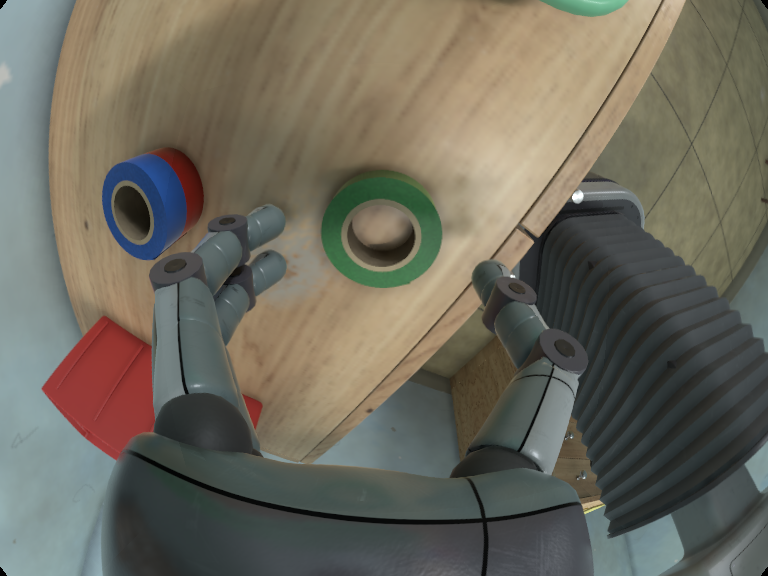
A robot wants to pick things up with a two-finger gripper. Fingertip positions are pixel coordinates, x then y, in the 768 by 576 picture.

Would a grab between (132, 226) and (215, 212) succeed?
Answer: Yes

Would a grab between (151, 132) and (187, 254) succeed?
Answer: Yes

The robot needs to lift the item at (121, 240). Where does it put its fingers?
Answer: [[141, 139], [186, 252]]

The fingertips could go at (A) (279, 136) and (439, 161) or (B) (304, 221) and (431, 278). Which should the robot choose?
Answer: B

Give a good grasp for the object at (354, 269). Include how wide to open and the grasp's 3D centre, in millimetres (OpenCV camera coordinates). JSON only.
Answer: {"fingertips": [[308, 218], [455, 236]], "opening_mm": 83, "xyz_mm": [-1, -34, 154]}

